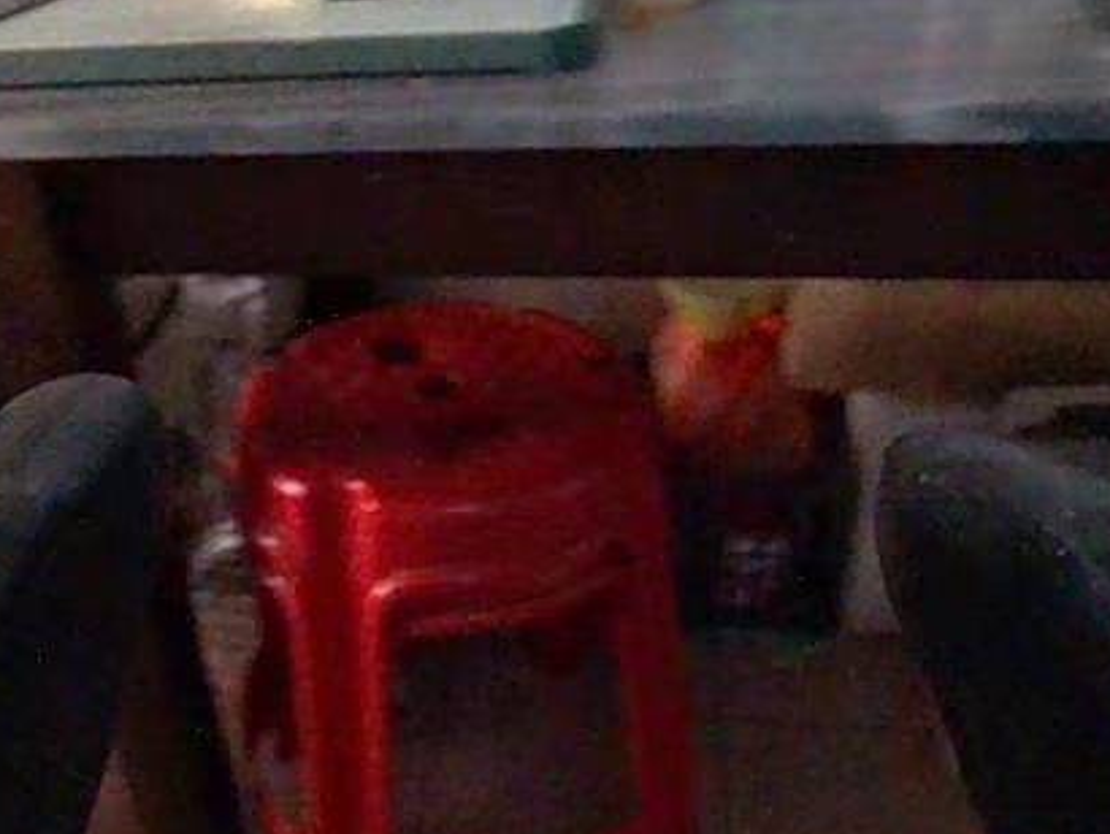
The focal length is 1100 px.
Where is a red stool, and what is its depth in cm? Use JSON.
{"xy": [450, 475], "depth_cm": 72.9}
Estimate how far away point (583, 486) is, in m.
0.750
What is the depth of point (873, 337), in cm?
102.4
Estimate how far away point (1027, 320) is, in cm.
98.8
